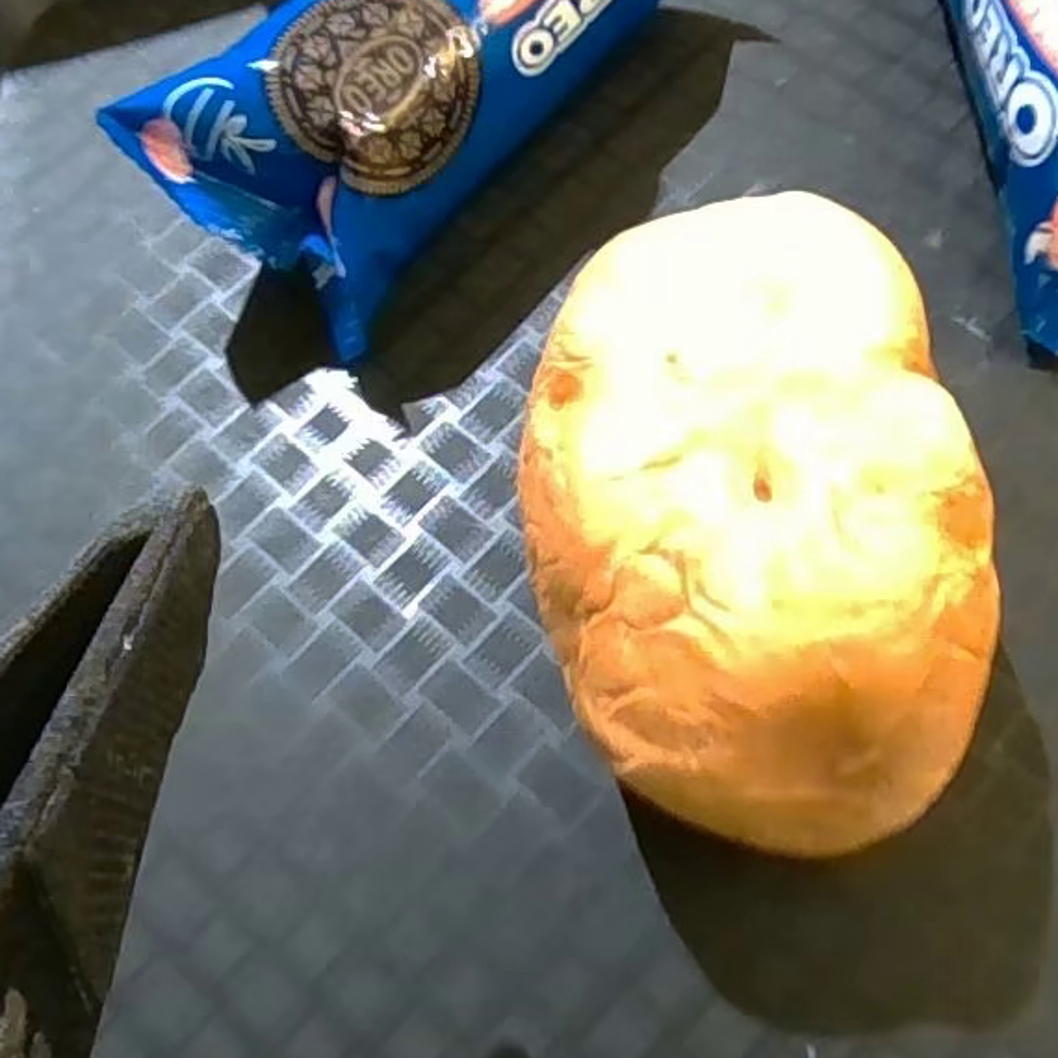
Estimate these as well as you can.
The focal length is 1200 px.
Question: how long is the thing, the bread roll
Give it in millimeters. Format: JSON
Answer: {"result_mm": 86}

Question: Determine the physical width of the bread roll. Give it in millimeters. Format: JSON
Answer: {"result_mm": 58}

